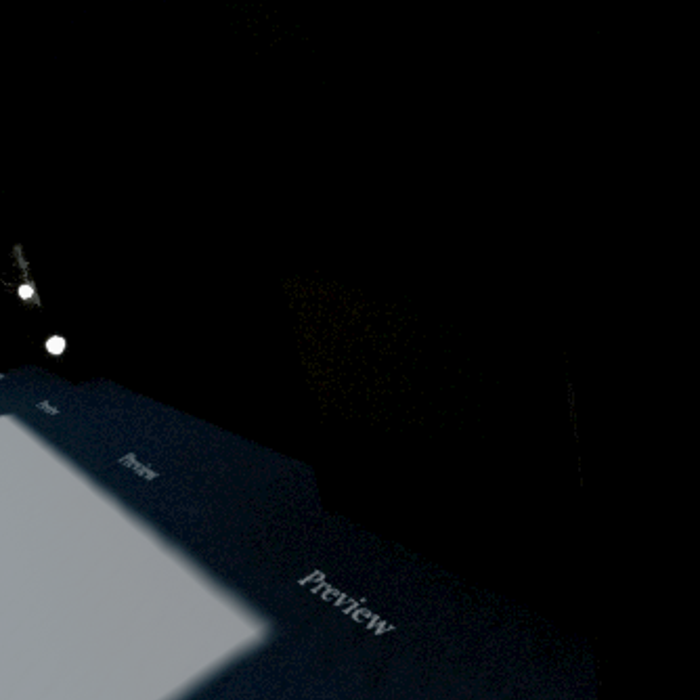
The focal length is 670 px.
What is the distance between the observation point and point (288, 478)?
4.67 metres

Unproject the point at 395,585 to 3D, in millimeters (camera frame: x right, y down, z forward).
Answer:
(203, 1203, 3440)

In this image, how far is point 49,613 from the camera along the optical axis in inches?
142

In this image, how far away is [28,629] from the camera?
11.5 feet

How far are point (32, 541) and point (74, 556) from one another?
0.49 m

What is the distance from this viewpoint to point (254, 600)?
347 centimetres

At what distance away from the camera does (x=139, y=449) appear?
558cm

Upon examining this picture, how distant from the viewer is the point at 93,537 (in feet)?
14.2

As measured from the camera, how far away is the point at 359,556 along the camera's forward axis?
3709mm

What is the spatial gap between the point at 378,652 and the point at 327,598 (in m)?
0.46

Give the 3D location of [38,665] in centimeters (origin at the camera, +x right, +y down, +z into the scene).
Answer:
(-161, 164, 320)

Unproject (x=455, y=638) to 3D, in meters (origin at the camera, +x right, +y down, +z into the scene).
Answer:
(0.44, 1.28, 3.04)

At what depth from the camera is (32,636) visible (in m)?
3.44

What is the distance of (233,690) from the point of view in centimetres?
290
